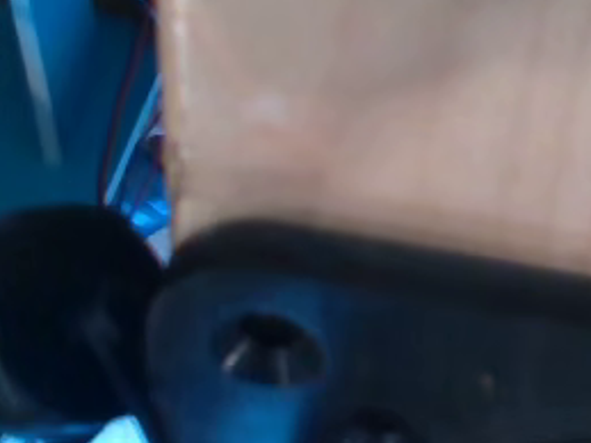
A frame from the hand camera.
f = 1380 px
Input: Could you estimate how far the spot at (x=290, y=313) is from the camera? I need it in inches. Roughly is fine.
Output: 5 in
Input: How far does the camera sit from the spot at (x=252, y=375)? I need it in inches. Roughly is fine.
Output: 5 in
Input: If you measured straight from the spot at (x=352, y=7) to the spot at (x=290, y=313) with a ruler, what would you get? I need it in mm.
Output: 31 mm
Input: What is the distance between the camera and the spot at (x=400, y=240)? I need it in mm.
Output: 125 mm
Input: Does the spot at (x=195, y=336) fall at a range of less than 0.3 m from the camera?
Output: Yes
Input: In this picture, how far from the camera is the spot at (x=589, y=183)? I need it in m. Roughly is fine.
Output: 0.12 m
